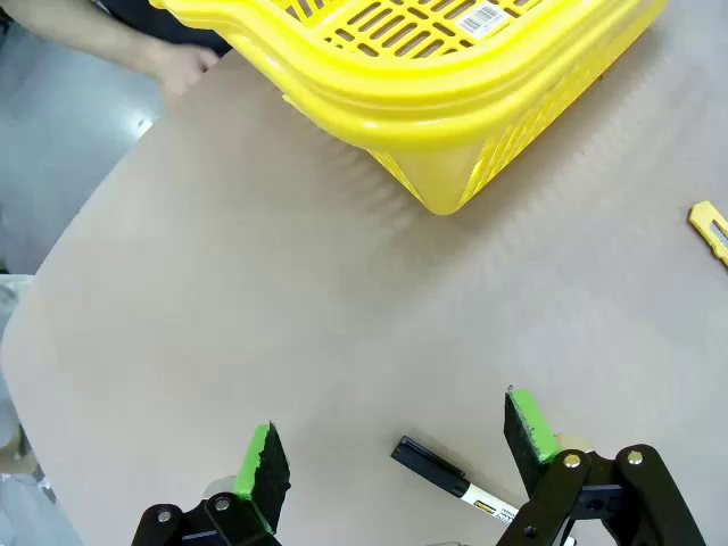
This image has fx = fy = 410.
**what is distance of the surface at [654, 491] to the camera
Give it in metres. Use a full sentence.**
The camera sees the surface at [654, 491] at a depth of 0.068 m.

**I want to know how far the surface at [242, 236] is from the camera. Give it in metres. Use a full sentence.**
The range from the camera to the surface at [242, 236] is 0.276 m.

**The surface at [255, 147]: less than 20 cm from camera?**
nope

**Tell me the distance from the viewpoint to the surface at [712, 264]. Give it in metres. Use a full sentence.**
Looking through the camera, the surface at [712, 264] is about 0.207 m away.

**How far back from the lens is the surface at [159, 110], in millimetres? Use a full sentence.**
From the viewpoint of this photo, the surface at [159, 110] is 1449 mm away.

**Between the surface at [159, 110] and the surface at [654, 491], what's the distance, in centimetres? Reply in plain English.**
Straight-line distance, the surface at [159, 110] to the surface at [654, 491]: 180.2 cm.

